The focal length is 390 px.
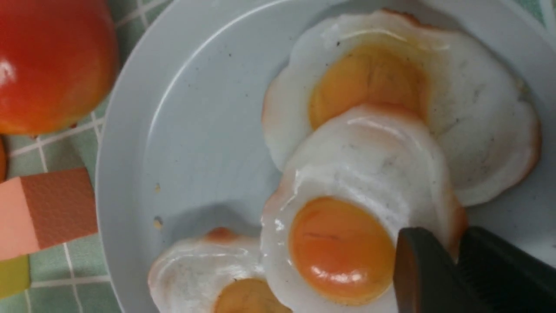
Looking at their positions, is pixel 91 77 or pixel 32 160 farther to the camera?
pixel 32 160

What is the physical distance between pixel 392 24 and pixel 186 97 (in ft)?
0.29

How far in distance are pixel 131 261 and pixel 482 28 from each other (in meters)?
0.17

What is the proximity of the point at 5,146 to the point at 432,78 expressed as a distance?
0.788ft

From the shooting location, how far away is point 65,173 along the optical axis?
0.641ft

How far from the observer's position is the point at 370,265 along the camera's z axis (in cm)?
11.9

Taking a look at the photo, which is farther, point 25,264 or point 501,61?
point 25,264

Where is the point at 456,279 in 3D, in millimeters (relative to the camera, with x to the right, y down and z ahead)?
(38, 26, 89)

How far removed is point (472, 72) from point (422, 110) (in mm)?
17

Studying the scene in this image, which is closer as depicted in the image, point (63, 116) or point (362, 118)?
point (362, 118)

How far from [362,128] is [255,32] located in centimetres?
5.9

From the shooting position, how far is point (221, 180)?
0.17 meters

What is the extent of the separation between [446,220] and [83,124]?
178mm

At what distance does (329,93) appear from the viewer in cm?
13.1

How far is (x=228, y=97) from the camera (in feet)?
0.52

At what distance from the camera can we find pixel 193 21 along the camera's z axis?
15.0 cm

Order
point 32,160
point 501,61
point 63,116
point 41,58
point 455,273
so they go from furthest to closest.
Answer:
point 32,160, point 63,116, point 41,58, point 501,61, point 455,273

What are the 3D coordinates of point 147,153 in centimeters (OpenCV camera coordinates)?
(-6.2, -0.4, 17.6)

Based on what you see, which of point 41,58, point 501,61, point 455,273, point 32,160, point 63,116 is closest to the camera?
point 455,273

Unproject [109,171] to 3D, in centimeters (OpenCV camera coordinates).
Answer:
(-7.8, 0.3, 17.3)

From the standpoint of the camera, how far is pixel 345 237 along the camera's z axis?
122 mm

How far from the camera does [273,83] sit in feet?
0.48

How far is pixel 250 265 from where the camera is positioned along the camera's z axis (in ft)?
0.52
